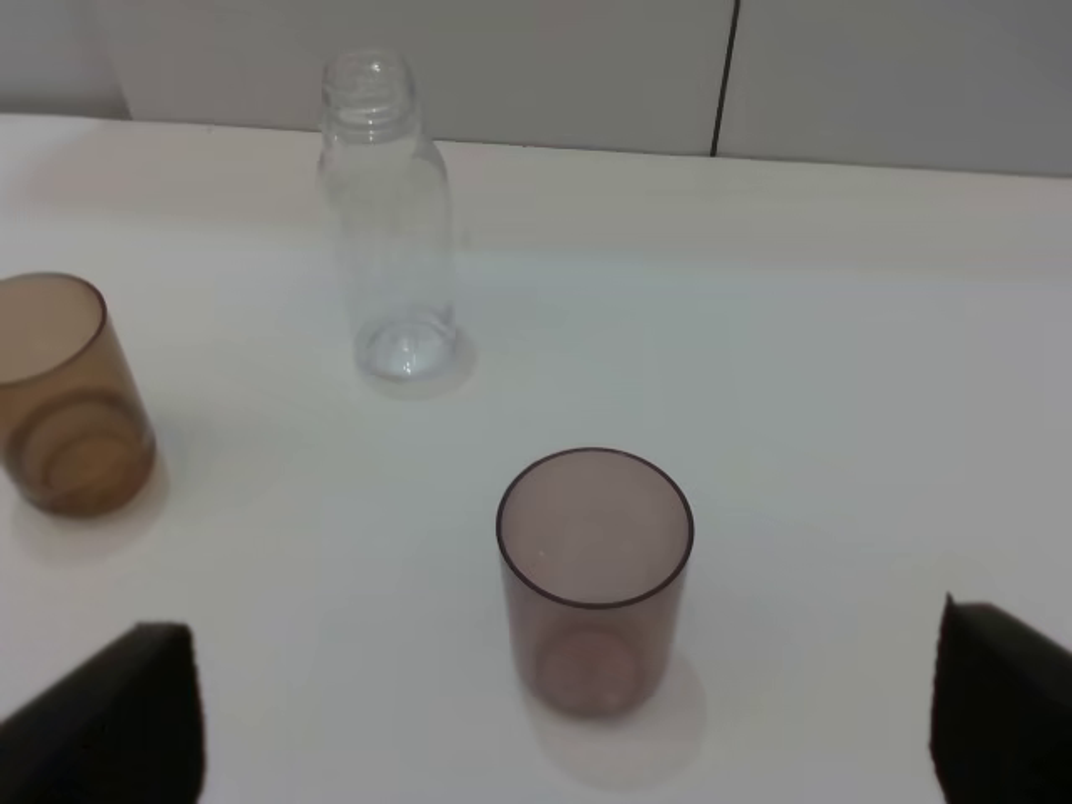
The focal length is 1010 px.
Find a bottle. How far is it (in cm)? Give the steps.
Pixel: (386, 188)
Edges: (337, 225), (449, 202)
Span in the image = sqrt((449 - 337)**2 + (225 - 202)**2) = 114 px
Actual span ~ 5.2 cm
Distance = focal length * actual span / span in the image = 1010 * 5.2 / 114 = 46.1 cm
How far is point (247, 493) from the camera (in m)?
0.470
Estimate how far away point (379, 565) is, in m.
0.442
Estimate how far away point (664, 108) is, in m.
0.652
